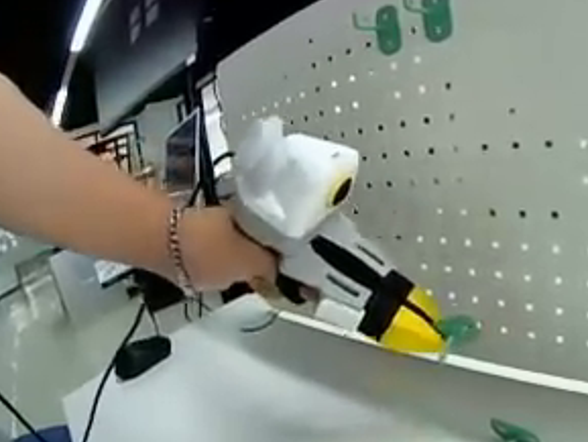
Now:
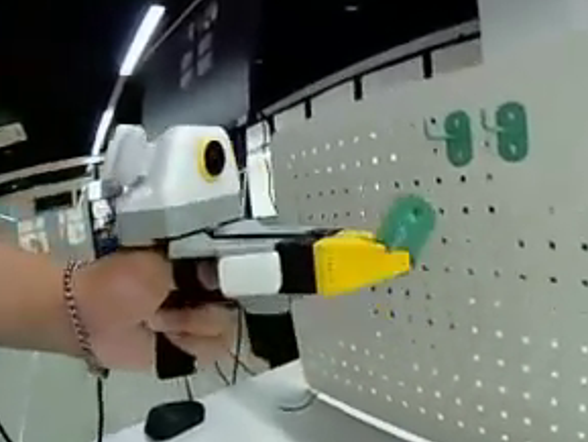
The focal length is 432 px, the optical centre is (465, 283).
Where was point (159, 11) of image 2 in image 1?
out of view
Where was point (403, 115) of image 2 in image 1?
[336, 18]
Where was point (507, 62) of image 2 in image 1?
out of view
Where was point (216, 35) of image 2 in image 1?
out of view
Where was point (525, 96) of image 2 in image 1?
out of view
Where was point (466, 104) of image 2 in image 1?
out of view
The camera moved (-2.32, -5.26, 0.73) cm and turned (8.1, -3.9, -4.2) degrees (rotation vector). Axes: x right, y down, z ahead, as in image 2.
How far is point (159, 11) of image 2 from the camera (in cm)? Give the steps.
Same point in image 1: out of view, so can't triangulate
Depth by eye ≈ 199.4 cm
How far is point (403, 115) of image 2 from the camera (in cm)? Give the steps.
Same point in image 1: (336, 18)
Lens distortion: too large to triangulate
Depth by eye ≈ 36.5 cm
